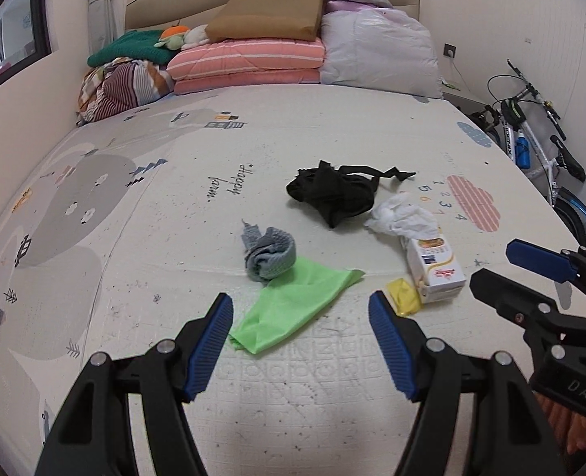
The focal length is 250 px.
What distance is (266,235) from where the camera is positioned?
258 mm

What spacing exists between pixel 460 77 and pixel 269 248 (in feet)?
5.77

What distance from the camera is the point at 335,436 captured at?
186 mm

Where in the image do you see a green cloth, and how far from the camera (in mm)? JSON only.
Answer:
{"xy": [294, 307], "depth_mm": 255}

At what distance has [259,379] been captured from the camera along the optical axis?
0.22 meters

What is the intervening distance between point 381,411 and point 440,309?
0.14 metres

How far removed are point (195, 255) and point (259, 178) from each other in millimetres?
179

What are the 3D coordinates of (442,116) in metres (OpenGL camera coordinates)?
(0.496, 0.405, -0.654)

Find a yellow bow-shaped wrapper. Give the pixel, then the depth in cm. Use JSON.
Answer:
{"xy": [402, 301], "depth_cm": 25.7}

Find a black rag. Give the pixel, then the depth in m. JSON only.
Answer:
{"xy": [335, 196], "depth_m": 0.317}

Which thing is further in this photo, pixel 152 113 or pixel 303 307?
pixel 152 113

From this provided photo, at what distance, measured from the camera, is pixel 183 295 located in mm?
275

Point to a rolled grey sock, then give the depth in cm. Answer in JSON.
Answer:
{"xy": [267, 254], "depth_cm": 26.0}

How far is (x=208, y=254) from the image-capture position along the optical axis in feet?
1.03

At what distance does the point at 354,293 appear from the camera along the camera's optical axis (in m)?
0.28

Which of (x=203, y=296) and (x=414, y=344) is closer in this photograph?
(x=414, y=344)

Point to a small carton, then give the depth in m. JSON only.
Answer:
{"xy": [435, 270], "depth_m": 0.244}

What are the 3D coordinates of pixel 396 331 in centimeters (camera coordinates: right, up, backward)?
(3.9, -3.6, -8.5)

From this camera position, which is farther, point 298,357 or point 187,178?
point 187,178

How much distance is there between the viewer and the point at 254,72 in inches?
30.13

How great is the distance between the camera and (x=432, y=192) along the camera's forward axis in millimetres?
401

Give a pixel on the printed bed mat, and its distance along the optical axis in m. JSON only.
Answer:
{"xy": [176, 196], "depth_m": 0.377}

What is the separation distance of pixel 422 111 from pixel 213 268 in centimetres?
78.0
